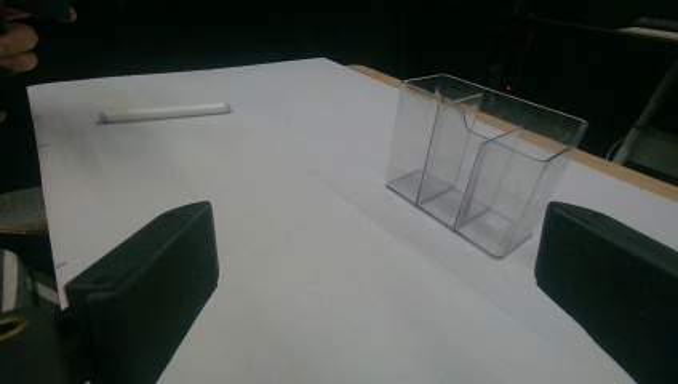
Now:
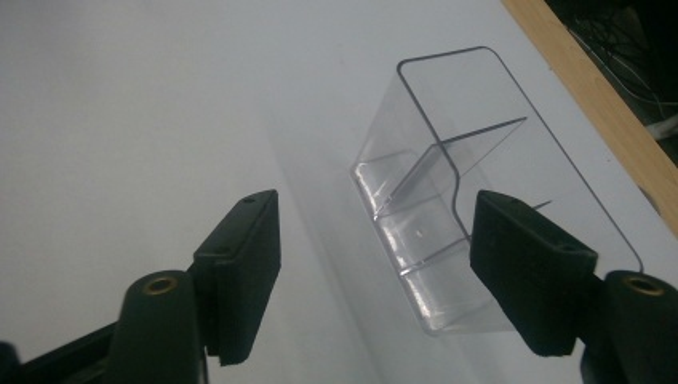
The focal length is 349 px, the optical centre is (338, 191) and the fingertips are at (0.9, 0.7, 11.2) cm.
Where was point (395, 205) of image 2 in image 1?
[425, 196]
